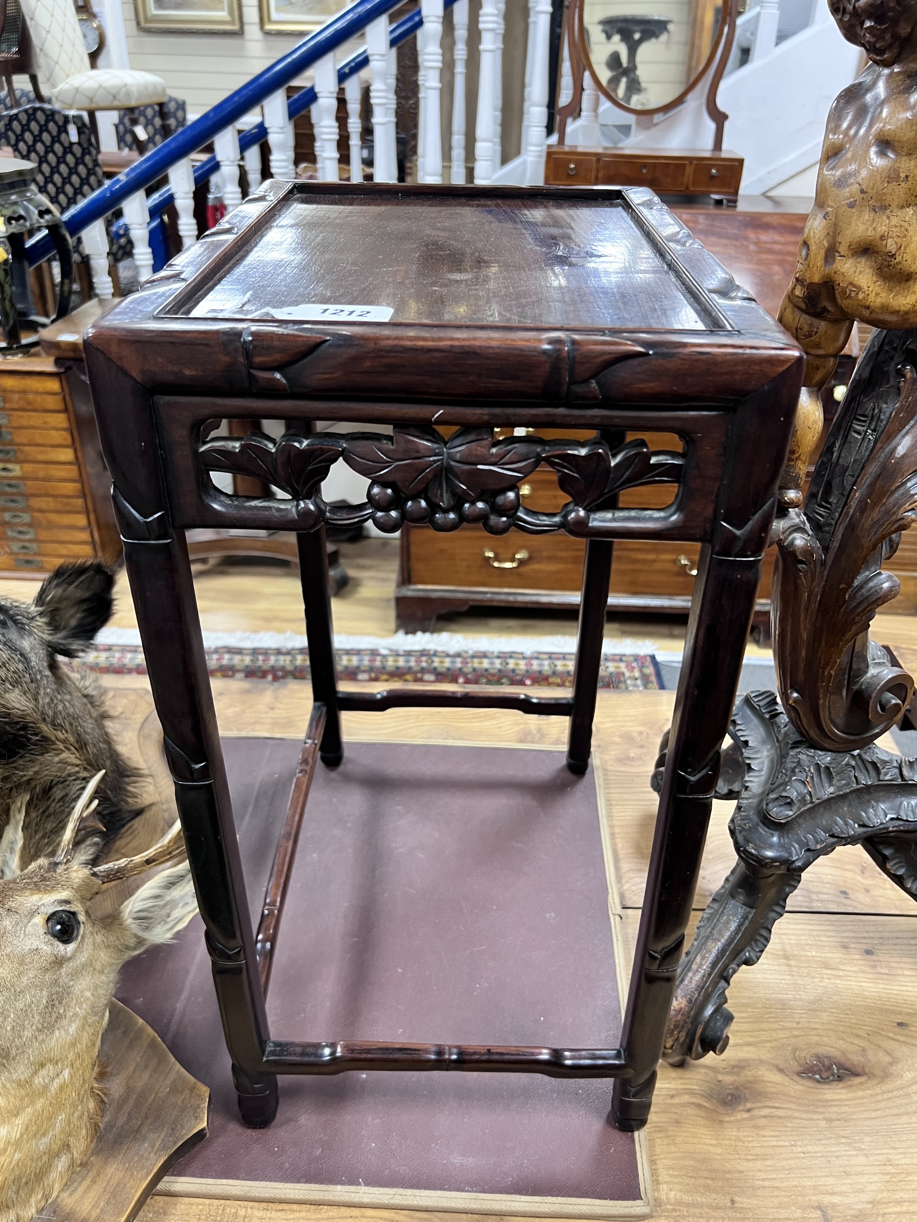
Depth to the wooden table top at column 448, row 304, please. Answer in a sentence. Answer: Seen from the camera, the wooden table top at column 448, row 304 lies at a depth of 79.8 centimetres.
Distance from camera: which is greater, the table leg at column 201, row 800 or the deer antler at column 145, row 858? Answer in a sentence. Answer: When the table leg at column 201, row 800 and the deer antler at column 145, row 858 are compared by camera distance, the farther is the deer antler.
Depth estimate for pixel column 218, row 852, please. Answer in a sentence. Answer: Measured from the camera, pixel column 218, row 852 is 89.2 centimetres away.
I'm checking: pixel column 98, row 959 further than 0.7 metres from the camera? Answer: yes
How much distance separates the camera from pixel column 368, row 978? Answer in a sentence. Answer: From the viewpoint of this photo, pixel column 368, row 978 is 115.9 centimetres away.
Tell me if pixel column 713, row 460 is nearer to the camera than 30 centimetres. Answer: no
